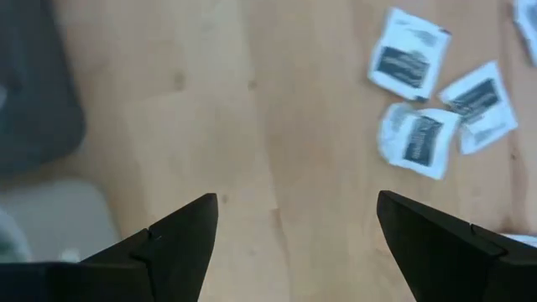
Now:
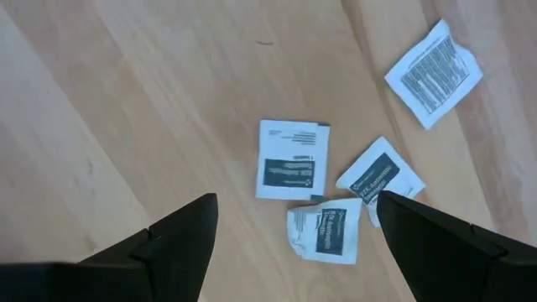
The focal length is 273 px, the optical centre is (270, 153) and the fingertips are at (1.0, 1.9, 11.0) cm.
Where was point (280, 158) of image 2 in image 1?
[399, 47]
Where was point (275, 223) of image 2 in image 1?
[371, 116]
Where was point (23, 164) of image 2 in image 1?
out of view
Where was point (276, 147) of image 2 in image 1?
[399, 36]
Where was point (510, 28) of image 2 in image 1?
out of view
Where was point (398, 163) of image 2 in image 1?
[499, 92]
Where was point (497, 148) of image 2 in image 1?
out of view
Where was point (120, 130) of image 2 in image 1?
out of view
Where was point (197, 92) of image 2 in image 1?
out of view
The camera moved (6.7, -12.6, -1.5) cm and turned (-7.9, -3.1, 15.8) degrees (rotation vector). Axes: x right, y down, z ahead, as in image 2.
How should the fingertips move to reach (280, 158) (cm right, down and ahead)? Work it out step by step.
Same point in image 1: (399, 47)
Lens distortion: small
Without the rotation = (399, 47) rotated by (7.9, 3.1, -15.8) degrees = (385, -40)
Parallax in y = -40 - 158 = -198 px
Pixels from centre = -40 - 153 = -193 px
Depth = (focal length × move down - pixels from centre × move ahead) / parallax = (273 × (-12.6) - (-193) × (-1.5)) / (-198) = (-3439.8 - 289.5) / (-198) = -3729.3 / (-198) = 18.8 cm
Right of the camera = (x - centre x) × depth / focal length = (280 - 270) × 18.8 / 273 = 0.7 cm
Down from the camera = (y - centre y) × depth / focal length = (158 - 153) × 18.8 / 273 = 0.3 cm
From the fingertips = (right, down, depth) - fingertips = (0.7, 0.3, 18.8) - (1.0, 1.9, 11.0) = (-0.3, -1.6, 7.8) cm
Is that point where the fingertips would close? no
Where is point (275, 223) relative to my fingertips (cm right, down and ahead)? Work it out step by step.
Same point in image 1: (371, 116)
Lens distortion: small
Without the rotation = (371, 116) rotated by (7.9, 3.1, -15.8) degrees = (372, 46)
Parallax in y = 46 - 223 = -177 px
Pixels from centre = 46 - 153 = -107 px
Depth = (focal length × move down - pixels from centre × move ahead) / parallax = (273 × (-12.6) - (-107) × (-1.5)) / (-177) = (-3439.8 - 160.5) / (-177) = -3600.3 / (-177) = 20.3 cm
Right of the camera = (x - centre x) × depth / focal length = (275 - 270) × 20.3 / 273 = 0.4 cm
Down from the camera = (y - centre y) × depth / focal length = (223 - 153) × 20.3 / 273 = 5.2 cm
From the fingertips = (right, down, depth) - fingertips = (0.4, 5.2, 20.3) - (1.0, 1.9, 11.0) = (-0.6, 3.3, 9.3) cm
Is that point where the fingertips would close? no
